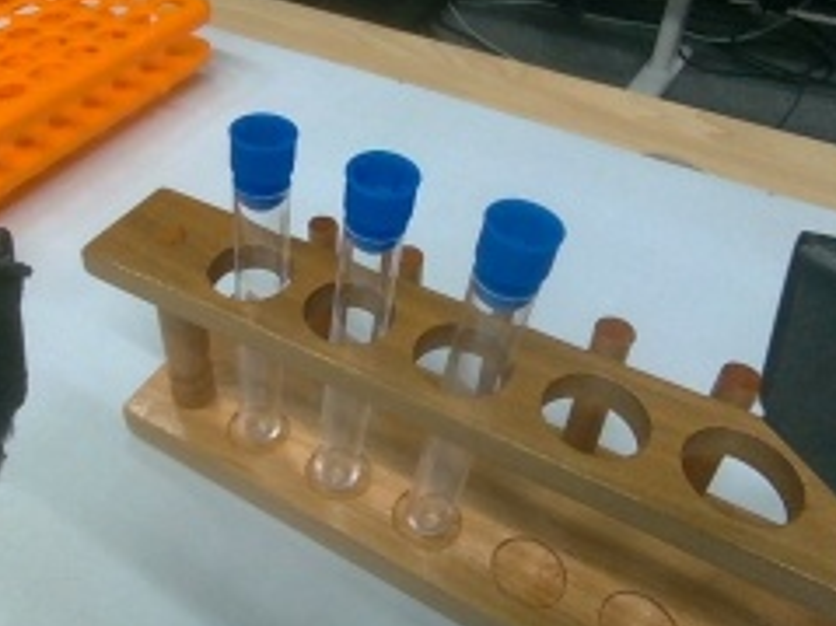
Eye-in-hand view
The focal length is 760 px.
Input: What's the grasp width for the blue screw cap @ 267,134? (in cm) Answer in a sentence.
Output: To grasp the blue screw cap @ 267,134, the gripper must open about 1.4 centimetres.
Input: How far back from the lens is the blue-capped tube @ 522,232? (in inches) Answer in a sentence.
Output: Along the camera's viewing axis, the blue-capped tube @ 522,232 is 6.1 inches out.
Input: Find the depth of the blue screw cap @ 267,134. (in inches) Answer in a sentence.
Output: Seen from the camera, the blue screw cap @ 267,134 lies at a depth of 7.3 inches.
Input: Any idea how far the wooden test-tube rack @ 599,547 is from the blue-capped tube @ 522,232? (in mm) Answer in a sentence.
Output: The estimated distance from the blue-capped tube @ 522,232 to the wooden test-tube rack @ 599,547 is 114 millimetres.
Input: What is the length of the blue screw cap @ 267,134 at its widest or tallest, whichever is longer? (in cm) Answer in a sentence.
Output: The longest side of the blue screw cap @ 267,134 is approximately 2.1 centimetres.
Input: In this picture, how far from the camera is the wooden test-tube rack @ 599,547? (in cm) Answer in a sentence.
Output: The distance from the camera to the wooden test-tube rack @ 599,547 is 21.2 centimetres.
